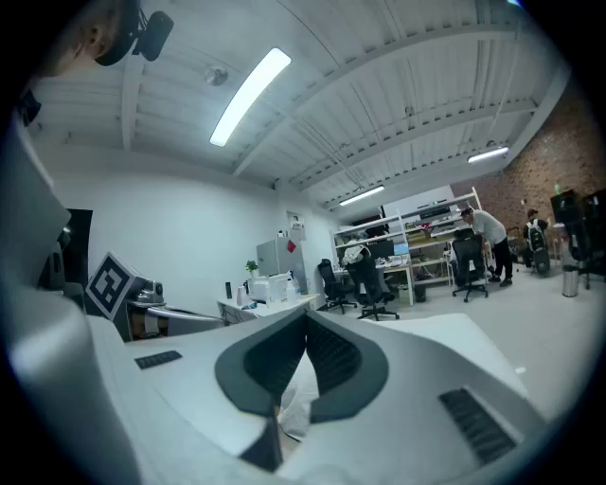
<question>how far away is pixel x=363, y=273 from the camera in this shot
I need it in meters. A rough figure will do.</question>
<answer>1.95</answer>
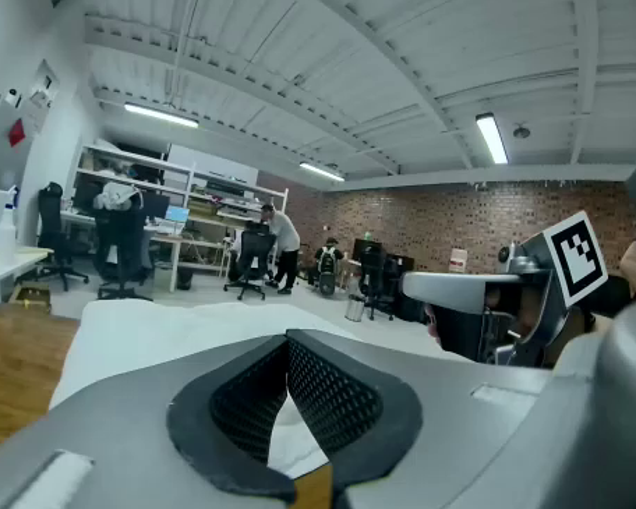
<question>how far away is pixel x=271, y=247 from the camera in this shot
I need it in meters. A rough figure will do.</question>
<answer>3.01</answer>
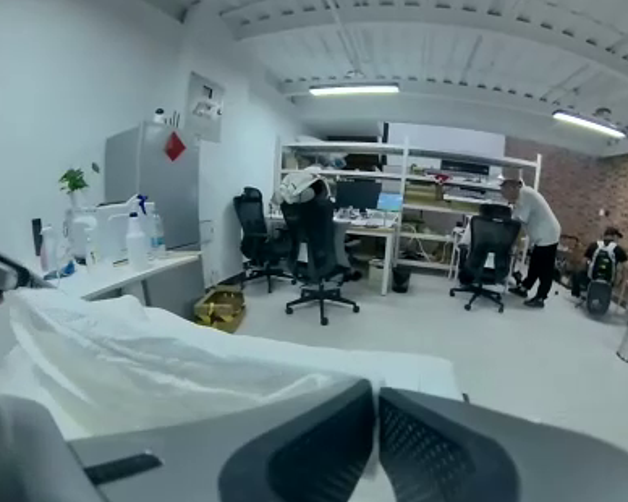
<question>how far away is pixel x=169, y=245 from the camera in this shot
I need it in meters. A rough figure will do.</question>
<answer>1.70</answer>
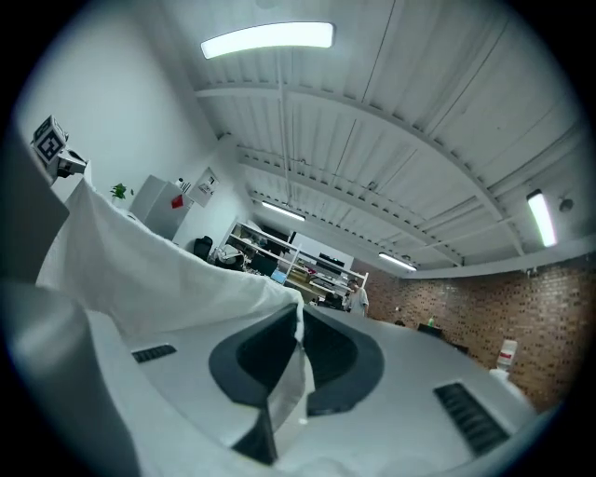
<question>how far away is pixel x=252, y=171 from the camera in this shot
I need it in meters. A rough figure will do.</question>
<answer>3.00</answer>
